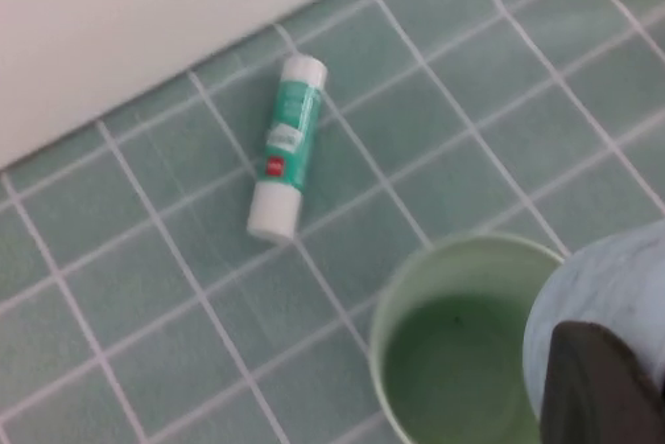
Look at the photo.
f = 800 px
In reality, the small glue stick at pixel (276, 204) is 2.0 cm wide.
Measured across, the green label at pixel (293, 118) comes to 2.0 cm.
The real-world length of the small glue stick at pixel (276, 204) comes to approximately 8.6 cm.
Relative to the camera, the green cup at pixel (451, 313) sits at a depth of 33.1 cm.
